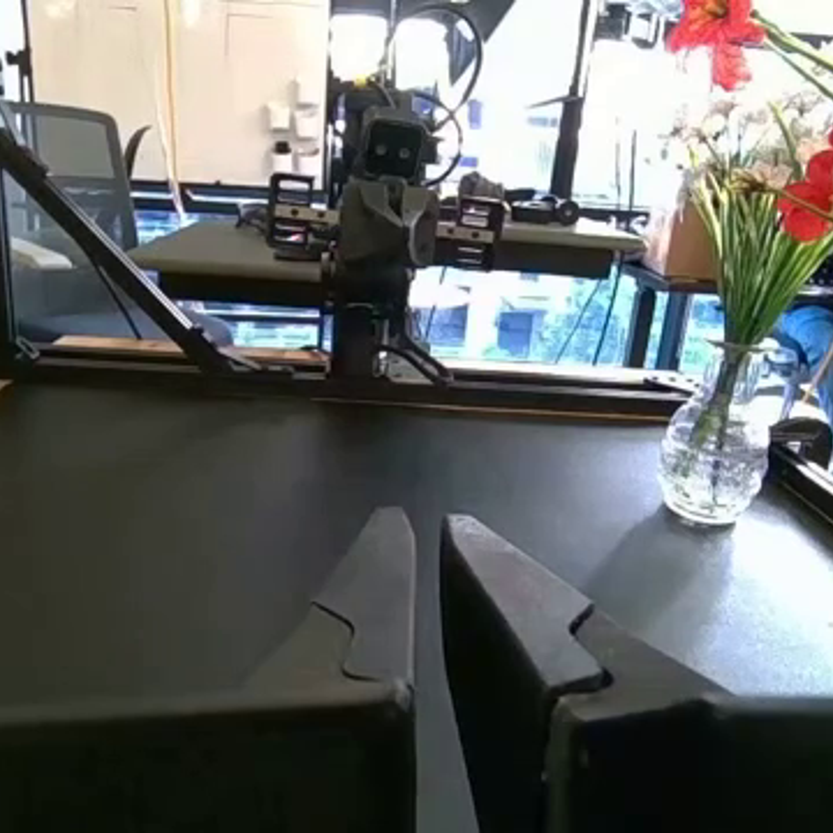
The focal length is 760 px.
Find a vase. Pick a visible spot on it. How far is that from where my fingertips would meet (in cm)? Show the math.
Where the fingertips would meet: pixel (453, 545), depth ≈ 10.9 cm
Vase: pixel (713, 454), depth ≈ 53.3 cm
Forward = object depth - fingertip depth = 53.3 - 10.9 = 42.4 cm
Right of the fingertips ≈ 22.6 cm
Down from the fingertips ≈ 0.8 cm
Straight-line distance = √(forward² + right² + down²) = √(42.4² + 22.6² + 0.8²) = 48.1 cm
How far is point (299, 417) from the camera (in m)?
0.703
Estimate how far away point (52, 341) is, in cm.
85.8
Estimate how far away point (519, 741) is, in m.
0.068
